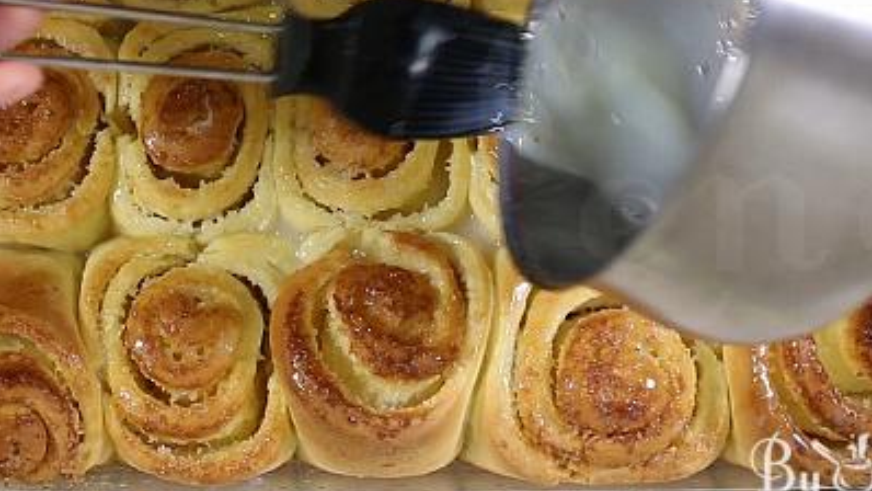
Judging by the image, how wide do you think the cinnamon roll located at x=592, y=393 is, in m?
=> about 0.075 m
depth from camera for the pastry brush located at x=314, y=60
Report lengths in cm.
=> about 52.7 cm
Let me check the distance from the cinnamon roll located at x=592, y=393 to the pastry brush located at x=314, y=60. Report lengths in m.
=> about 0.136 m
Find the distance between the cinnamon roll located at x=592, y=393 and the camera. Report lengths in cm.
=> about 57.9 cm
